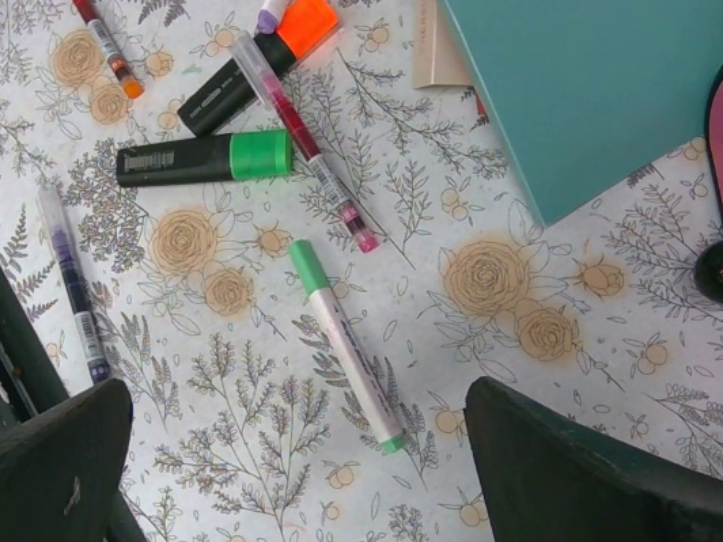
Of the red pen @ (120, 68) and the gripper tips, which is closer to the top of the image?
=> The red pen @ (120, 68) is closer to the top edge than the gripper tips.
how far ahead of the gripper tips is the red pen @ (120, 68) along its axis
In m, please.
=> Around 0.267m forward.
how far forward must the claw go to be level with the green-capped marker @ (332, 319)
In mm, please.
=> I'd say 117mm.
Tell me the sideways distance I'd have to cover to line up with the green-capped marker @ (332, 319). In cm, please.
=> 1.7cm right or so.
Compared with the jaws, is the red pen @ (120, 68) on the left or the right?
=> Left!
